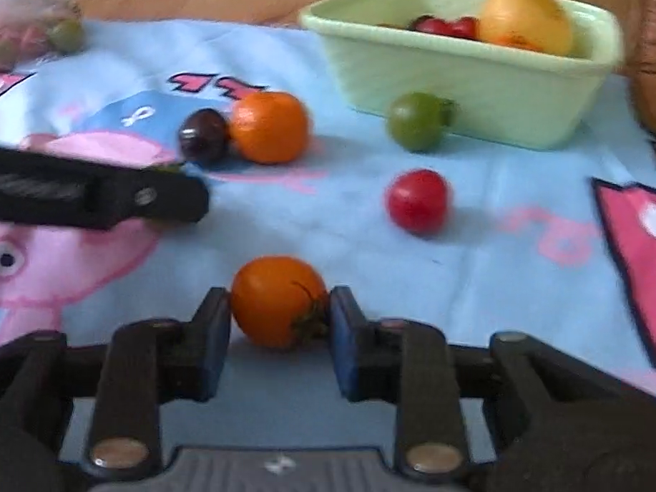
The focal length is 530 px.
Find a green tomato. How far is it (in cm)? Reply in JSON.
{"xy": [416, 122], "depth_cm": 24.0}
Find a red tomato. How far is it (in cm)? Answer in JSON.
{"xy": [418, 200], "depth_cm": 19.1}
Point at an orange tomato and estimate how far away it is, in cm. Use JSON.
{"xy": [279, 302], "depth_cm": 13.6}
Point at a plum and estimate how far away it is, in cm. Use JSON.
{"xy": [204, 137], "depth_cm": 24.3}
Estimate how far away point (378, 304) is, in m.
0.171
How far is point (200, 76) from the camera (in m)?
0.356
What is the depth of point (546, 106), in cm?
22.4
